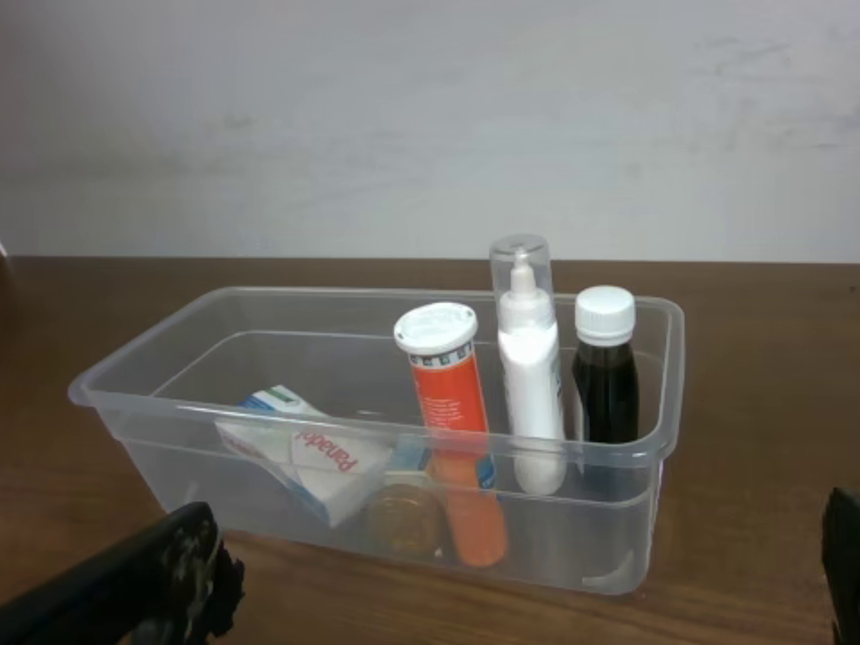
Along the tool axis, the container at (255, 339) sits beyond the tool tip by 0.30 metres.
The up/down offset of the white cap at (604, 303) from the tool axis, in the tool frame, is 0.04 metres down.
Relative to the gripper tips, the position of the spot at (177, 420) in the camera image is higher.
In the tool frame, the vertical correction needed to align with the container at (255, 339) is 0.12 metres down.
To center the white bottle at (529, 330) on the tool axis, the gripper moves 0.01 metres to the right and 0.06 metres down.
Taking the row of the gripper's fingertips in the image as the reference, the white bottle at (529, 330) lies above it.
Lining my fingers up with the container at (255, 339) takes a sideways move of 0.18 metres to the left.
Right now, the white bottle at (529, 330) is 0.21 metres from the gripper tips.
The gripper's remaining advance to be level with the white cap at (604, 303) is 0.20 metres.
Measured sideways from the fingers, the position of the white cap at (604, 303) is 0.05 metres to the right.
